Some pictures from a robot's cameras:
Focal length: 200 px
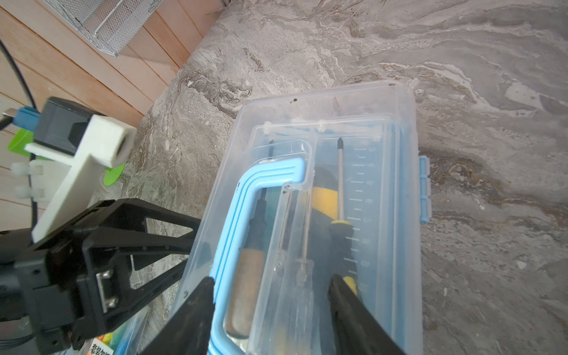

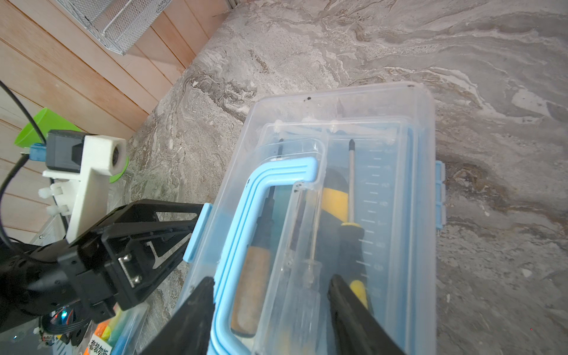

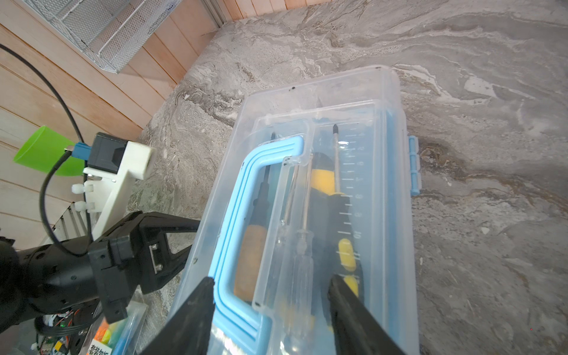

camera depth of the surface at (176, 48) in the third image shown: 26 inches.
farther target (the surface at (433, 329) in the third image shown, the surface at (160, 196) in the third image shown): The surface at (160, 196) in the third image shown.
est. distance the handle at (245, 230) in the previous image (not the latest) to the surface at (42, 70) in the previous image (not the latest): 25 inches.
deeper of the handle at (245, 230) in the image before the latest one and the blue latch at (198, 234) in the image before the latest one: The blue latch.
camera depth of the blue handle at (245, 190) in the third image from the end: 6 inches.
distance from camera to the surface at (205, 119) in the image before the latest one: 17 inches.
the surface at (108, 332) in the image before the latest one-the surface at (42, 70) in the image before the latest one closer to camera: The surface at (108, 332) in the image before the latest one.
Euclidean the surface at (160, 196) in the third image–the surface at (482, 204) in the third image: 19 inches.
